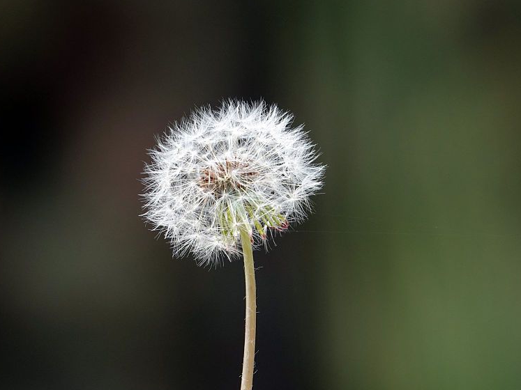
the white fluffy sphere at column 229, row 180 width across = 2in
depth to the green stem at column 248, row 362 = 5in
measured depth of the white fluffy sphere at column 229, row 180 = 6in
